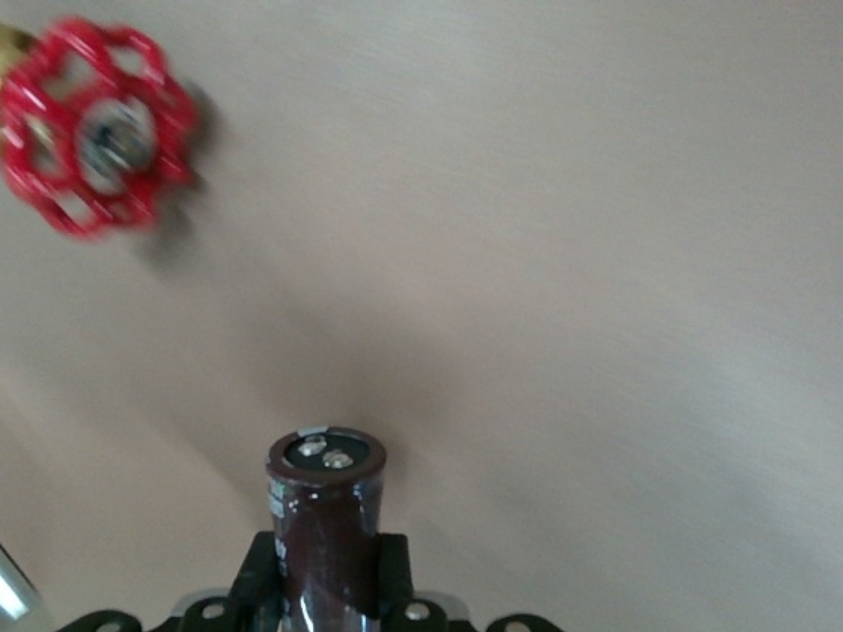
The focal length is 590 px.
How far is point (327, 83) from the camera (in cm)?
15.6
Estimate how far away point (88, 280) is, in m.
0.183
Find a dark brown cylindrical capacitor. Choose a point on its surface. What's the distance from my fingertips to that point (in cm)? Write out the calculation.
Where the fingertips would meet: pixel (329, 588), depth ≈ 16.4 cm
Dark brown cylindrical capacitor: pixel (322, 467), depth ≈ 13.5 cm
Forward = object depth - fingertip depth = 13.5 - 16.4 = -2.9 cm
Right of the fingertips ≈ 0.0 cm
Down from the fingertips ≈ -3.9 cm
Straight-line distance = √(forward² + right² + down²) = √((-2.9)² + 0.0² + (-3.9)²) = 4.9 cm
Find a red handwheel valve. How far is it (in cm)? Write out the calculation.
Location: (98, 149)
Edges: (30, 204), (163, 53)
Size in pixels = √((163 - 30)² + (204 - 53)²) = 201 px
Physical size ≈ 4.7 cm
Depth = focal length × physical size / size in pixels = 590 × 4.7 / 201 = 13.8 cm
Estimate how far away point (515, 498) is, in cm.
17.9
